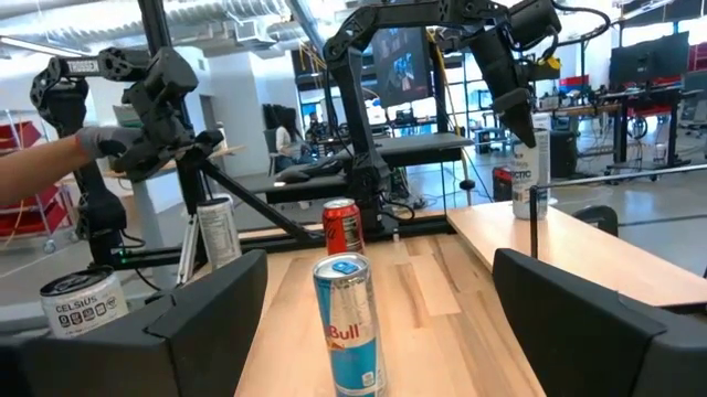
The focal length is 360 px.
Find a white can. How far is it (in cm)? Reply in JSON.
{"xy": [214, 210], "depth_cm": 59.5}
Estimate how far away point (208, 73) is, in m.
4.943
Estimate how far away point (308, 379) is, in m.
0.384
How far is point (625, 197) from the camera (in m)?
3.490
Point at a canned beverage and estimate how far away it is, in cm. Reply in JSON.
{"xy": [343, 214], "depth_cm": 59.6}
